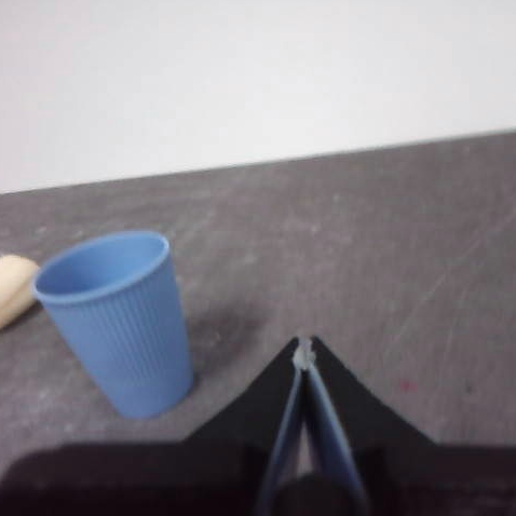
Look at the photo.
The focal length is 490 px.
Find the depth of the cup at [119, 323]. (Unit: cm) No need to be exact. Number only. 28
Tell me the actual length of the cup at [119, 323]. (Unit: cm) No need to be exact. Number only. 12
